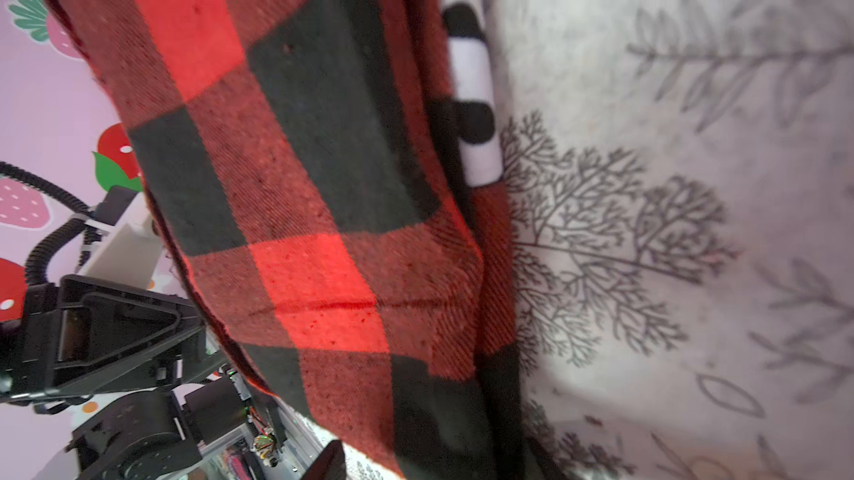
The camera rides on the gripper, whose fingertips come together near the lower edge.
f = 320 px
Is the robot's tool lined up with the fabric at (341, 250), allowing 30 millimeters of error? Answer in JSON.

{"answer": false}

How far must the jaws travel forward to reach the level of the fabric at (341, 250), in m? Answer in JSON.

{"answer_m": 0.017}

